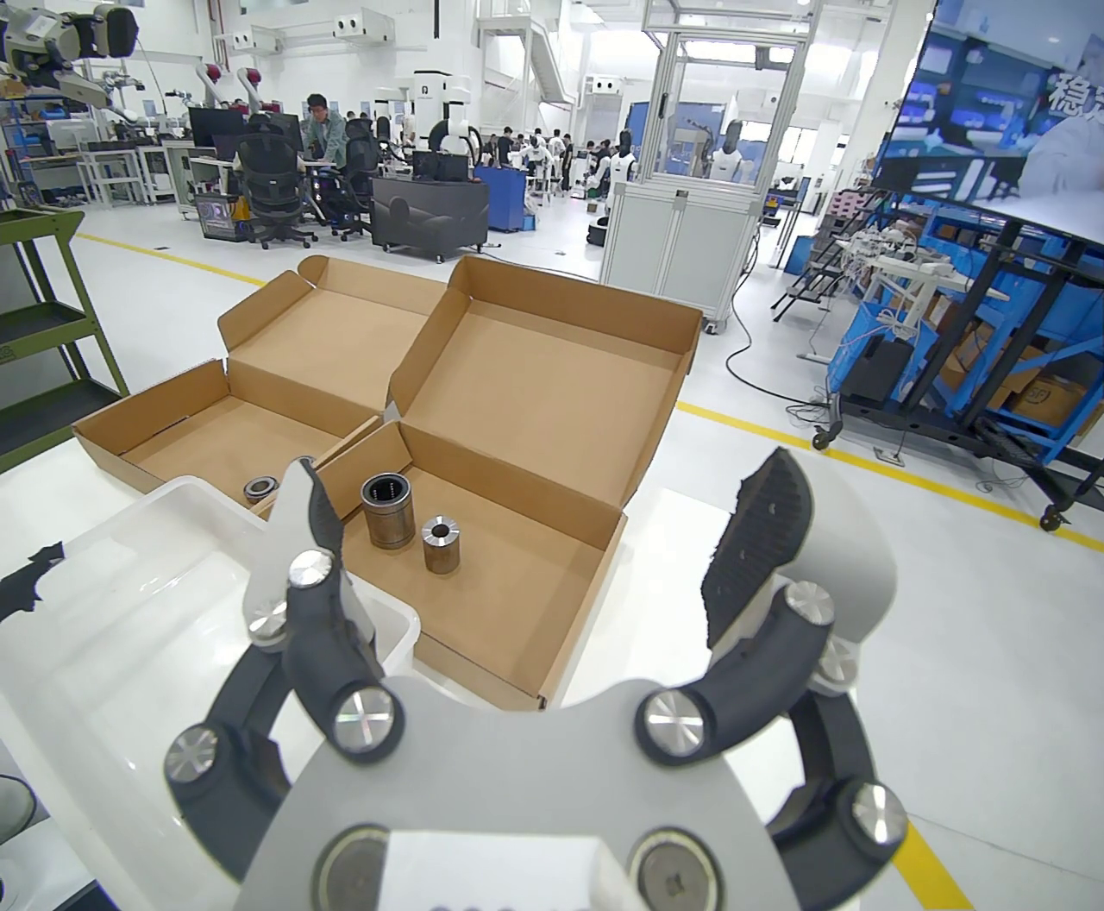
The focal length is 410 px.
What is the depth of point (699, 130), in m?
2.240
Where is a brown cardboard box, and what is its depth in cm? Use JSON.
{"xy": [316, 349], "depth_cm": 62.5}
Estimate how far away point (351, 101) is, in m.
5.353
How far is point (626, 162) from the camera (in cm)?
365.9
